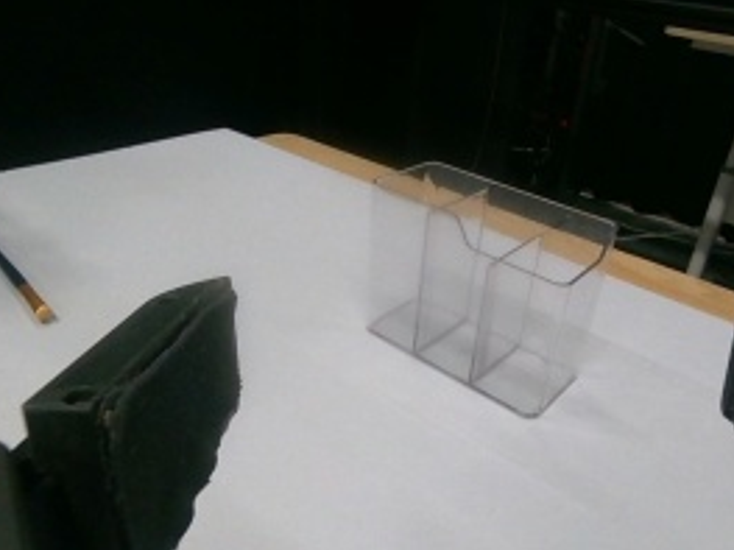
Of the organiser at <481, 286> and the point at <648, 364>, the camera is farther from the point at <648, 364>.
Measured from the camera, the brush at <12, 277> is 420 millimetres away.
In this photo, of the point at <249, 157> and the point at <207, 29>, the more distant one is the point at <207, 29>.
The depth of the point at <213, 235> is 505 millimetres.
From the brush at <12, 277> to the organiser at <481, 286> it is 311 millimetres.
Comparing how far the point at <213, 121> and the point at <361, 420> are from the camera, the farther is the point at <213, 121>.
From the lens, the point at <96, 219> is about 521 millimetres away.
